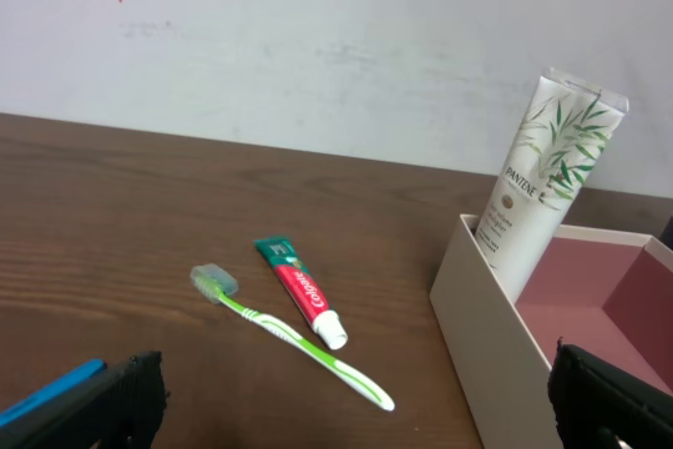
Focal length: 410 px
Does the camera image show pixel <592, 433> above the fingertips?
no
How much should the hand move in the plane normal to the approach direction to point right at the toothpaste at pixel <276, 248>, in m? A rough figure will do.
left by 0.07 m, down by 0.11 m
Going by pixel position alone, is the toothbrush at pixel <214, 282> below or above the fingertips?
above
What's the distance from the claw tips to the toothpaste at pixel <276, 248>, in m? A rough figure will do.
0.29 m
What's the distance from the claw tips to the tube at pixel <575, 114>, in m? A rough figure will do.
0.22 m
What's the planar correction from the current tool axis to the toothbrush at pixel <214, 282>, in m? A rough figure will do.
left by 0.11 m, down by 0.11 m
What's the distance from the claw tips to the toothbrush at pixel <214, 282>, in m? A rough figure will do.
0.25 m
